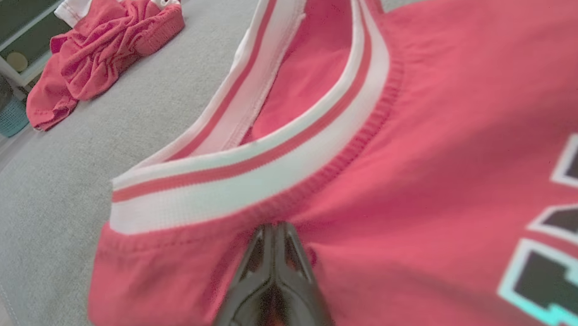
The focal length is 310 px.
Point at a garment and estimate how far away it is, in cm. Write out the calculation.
Position in the image: (122, 25)
Edges: (62, 2), (118, 75)
Span in the image = √((118 − 62)² + (75 − 2)²) = 92 px
Physical span ≈ 10.0 cm
Depth = focal length × physical span ÷ span in the image = 310 × 10.0 ÷ 92 = 33.7 cm
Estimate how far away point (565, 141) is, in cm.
7.6
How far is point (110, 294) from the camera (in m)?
0.10
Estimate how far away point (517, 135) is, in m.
0.08
